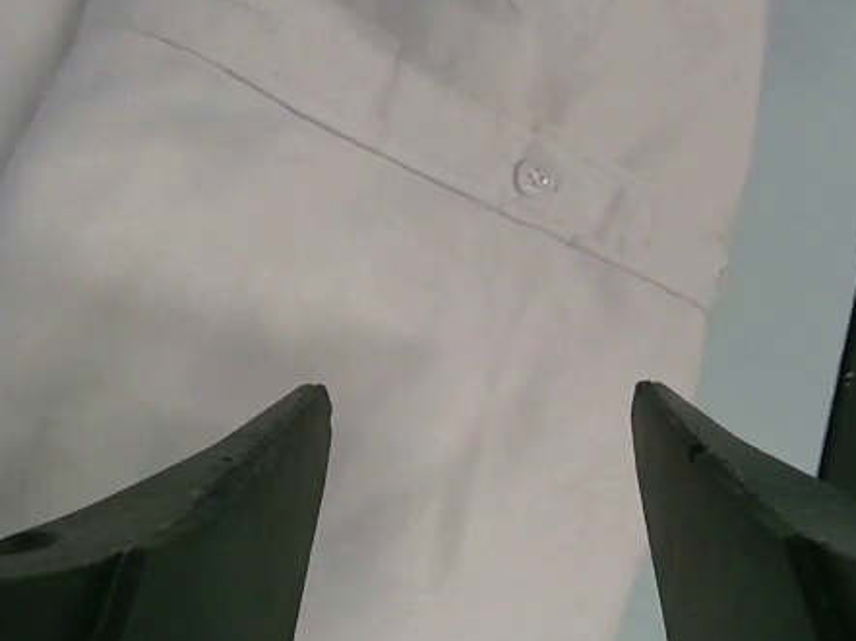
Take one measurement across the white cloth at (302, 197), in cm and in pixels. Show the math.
Actual size ≈ 19.7 cm
Endpoints: (37, 116), (703, 319)
Apparent size = √((703 - 37)² + (319 - 116)²) = 696 px
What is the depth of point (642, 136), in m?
0.248
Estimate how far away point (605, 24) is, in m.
0.248
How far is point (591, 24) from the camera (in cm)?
24.5
